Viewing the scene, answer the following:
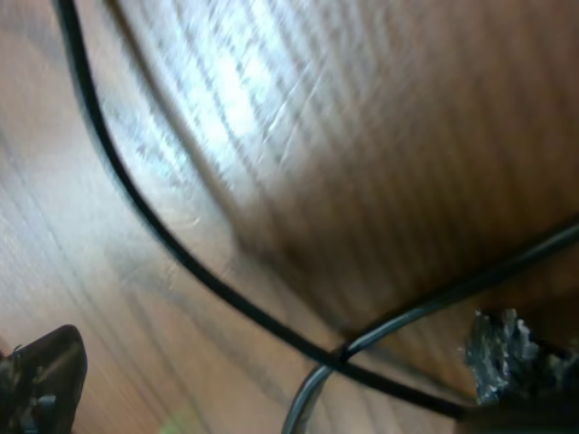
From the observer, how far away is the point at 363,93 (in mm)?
84

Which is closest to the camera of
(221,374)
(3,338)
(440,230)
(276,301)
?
(440,230)

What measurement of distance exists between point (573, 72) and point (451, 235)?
0.04 m

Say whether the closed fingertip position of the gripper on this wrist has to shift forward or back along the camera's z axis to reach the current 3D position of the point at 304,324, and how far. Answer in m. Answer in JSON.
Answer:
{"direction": "forward", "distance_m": 0.026}

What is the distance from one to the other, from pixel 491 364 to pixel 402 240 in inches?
1.32

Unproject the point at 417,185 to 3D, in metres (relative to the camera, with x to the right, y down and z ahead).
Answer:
(0.028, -0.007, 0.088)

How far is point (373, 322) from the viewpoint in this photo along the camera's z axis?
0.361 feet

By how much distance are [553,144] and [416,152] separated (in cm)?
2.4

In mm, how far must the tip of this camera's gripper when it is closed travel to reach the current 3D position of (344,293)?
28

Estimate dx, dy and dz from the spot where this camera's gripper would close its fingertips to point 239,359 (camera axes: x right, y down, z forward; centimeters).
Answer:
(-1.3, 1.7, 4.6)

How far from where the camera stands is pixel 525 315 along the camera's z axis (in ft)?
0.30

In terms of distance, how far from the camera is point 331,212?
9.9cm

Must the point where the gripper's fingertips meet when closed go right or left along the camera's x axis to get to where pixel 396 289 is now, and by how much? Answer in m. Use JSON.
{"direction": "right", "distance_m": 0.033}

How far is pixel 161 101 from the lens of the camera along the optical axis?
0.10 m

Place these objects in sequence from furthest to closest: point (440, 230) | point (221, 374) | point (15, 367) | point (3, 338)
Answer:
point (3, 338)
point (221, 374)
point (440, 230)
point (15, 367)

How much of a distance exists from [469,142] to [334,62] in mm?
32

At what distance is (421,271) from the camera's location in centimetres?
9.8

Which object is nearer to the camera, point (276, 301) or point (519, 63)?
point (519, 63)

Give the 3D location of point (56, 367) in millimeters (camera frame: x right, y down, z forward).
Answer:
(-50, 32, 81)

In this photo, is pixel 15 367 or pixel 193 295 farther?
pixel 193 295

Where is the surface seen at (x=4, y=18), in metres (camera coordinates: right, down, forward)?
(-0.084, -0.058, 0.109)

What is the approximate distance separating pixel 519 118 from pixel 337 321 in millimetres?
69

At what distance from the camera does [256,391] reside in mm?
146

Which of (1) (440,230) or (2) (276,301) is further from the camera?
(2) (276,301)

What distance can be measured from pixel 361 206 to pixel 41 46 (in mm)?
102

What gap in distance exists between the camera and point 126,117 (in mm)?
109

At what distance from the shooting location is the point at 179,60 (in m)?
0.10
